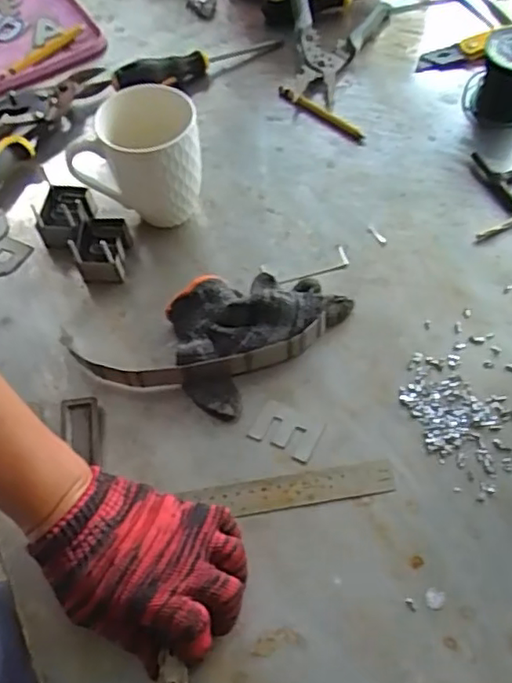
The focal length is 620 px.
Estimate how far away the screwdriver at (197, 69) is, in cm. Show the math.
Opposite edges: (114, 71), (280, 46)
Real size across the line of sight ≈ 18.8 cm
Size in pixels = sqrt((280 - 114)^2 + (71 - 46)^2) = 168 px
Depth = focal length * real size / size in pixels = 620 * 18.8 / 168 = 69.4 cm
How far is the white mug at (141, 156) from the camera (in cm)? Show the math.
Opposite edges: (158, 84), (158, 228)
Real size across the line of sight ≈ 13.1 cm
Size in pixels = 228 - 84 = 144 px
Depth = focal length * real size / size in pixels = 620 * 13.1 / 144 = 56.4 cm
